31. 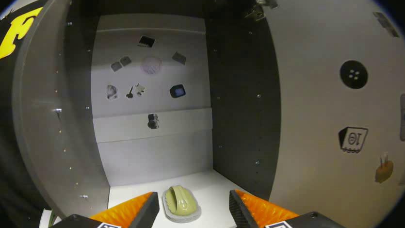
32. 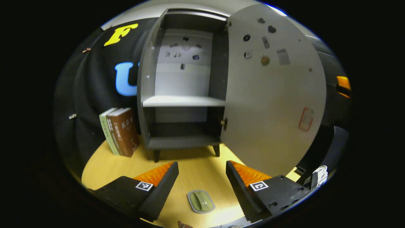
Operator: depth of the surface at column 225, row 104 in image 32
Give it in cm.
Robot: ~42.7 cm
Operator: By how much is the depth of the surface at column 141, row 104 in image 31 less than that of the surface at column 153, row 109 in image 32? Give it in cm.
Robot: 14.0 cm
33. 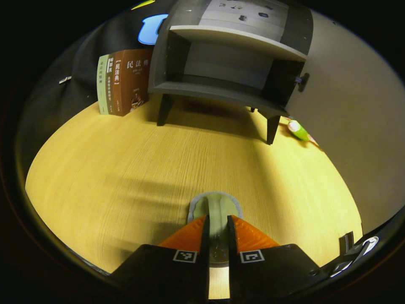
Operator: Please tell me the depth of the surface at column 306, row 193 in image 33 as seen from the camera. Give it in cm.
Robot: ~24.5 cm
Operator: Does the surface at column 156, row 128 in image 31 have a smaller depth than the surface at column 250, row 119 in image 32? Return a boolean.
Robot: false
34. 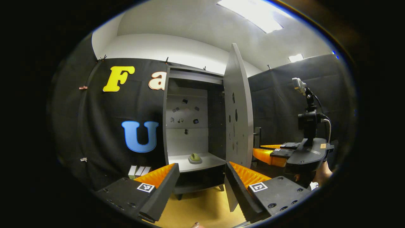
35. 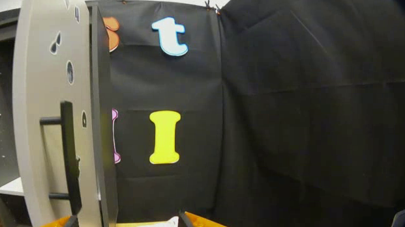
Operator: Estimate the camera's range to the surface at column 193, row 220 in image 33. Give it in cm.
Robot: ~12.5 cm
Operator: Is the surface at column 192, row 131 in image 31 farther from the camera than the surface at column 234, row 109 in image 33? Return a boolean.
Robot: false
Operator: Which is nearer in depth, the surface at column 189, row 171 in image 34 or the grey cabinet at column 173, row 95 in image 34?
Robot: the surface at column 189, row 171 in image 34
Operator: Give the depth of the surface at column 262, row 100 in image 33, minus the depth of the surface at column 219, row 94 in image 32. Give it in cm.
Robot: -18.6 cm
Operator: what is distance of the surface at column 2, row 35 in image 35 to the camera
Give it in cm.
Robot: ~37.0 cm
